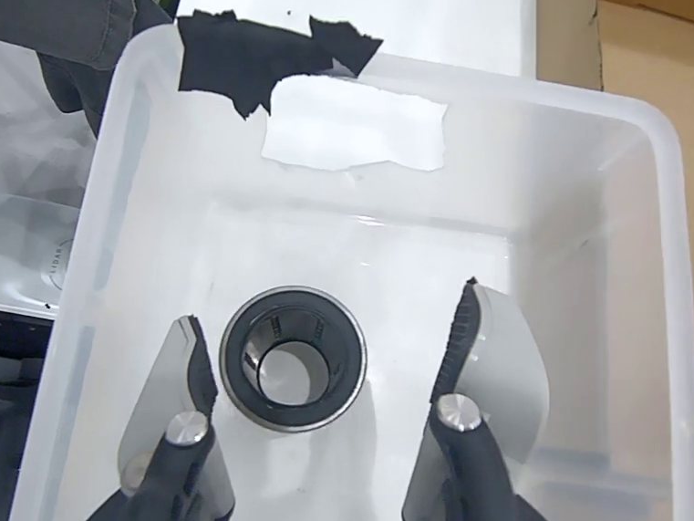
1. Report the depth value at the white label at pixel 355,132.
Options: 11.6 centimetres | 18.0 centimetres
18.0 centimetres
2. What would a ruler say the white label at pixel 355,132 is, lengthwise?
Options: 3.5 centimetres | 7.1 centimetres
7.1 centimetres
